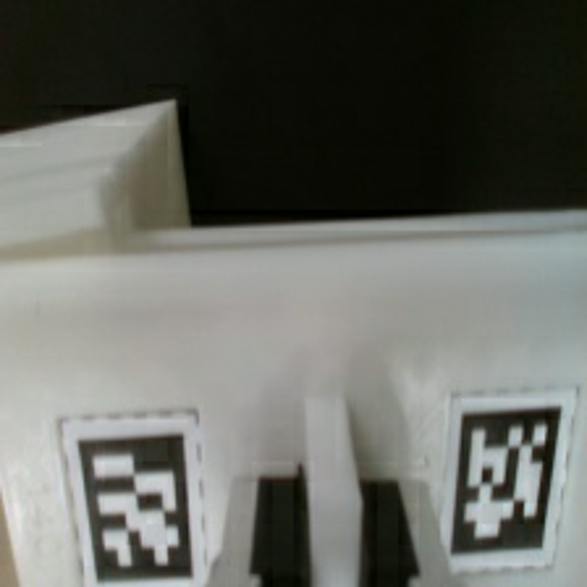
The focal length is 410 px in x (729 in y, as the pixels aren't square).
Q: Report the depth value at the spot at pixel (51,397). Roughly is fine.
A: Roughly 10 cm.
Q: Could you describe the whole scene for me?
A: A pale white panel fills the lower part of the view, with a black-and-white square-patterned marker on each side. Two dark gripper fingers reach in from the bottom, on either side of an upright white piece. Behind the panel, another white angled surface shows at the left, and the rest of the background is very dark.
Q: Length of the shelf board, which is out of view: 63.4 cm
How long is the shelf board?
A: The shelf board is 63.4 cm long.
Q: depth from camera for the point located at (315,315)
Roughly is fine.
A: 10 cm from the camera.
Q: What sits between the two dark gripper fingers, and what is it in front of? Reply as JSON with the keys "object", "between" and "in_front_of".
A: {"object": "upright white piece", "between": "two dark gripper fingers", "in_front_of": "white panel"}
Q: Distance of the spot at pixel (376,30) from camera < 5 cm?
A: No
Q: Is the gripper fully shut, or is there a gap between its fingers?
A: There is a gap between its fingers, with an upright white piece in it.
